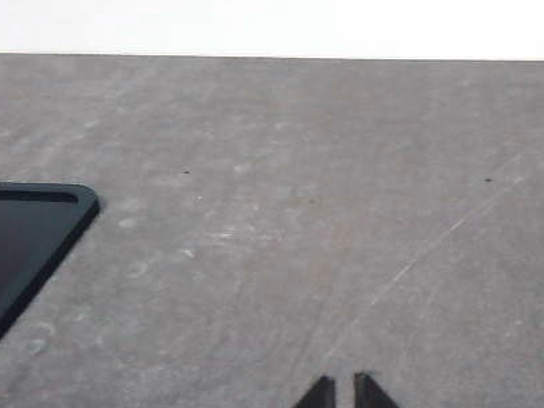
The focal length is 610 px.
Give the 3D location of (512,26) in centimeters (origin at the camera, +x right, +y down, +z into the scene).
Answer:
(26.5, -19.6, 66.5)

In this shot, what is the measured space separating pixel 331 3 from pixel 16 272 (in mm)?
464

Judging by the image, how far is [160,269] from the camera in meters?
0.367

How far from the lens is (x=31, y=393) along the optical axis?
0.947 feet

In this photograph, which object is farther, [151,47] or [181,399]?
[151,47]

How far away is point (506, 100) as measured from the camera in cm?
57.4

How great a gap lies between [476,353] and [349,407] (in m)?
0.071

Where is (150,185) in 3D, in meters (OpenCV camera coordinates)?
(-0.088, -0.013, 0.462)

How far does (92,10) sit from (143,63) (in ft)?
0.284

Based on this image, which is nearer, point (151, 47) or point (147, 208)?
point (147, 208)

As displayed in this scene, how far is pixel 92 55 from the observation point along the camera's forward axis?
75.5cm

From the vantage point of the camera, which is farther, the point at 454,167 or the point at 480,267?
the point at 454,167

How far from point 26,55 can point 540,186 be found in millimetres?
605

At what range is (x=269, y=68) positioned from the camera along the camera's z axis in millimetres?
687

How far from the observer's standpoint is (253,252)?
14.81 inches

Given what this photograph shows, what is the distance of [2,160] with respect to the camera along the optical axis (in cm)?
51.1

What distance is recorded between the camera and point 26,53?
771 millimetres

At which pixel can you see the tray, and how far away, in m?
(22, 230), 0.407 m
